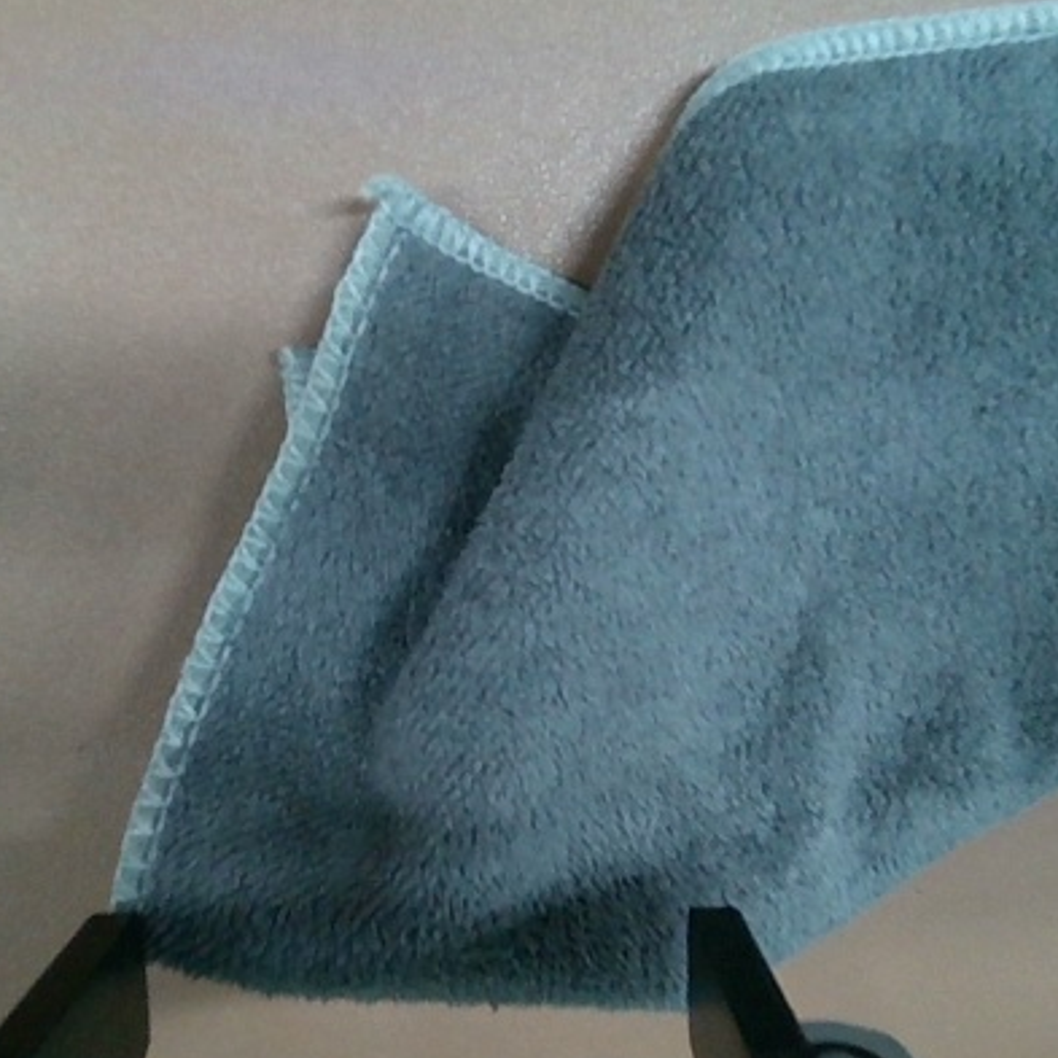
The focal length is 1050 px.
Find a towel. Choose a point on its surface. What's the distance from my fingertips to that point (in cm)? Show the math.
Where the fingertips would meet: at (419, 933), depth: about 16.4 cm
Towel: at (730, 574), depth: about 16.3 cm
Ahead = object depth - fingertip depth = 16.3 - 16.4 = -0.1 cm
Right of the fingertips: about 4.9 cm
Down from the fingertips: about -5.6 cm
Total distance = sqrt(ahead^2 + right^2 + down^2) = sqrt((-0.1)^2 + 4.9^2 + (-5.6)^2) = 7.4 cm
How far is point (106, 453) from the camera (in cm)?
15.7
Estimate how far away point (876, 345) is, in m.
0.166
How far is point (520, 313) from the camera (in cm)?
15.8
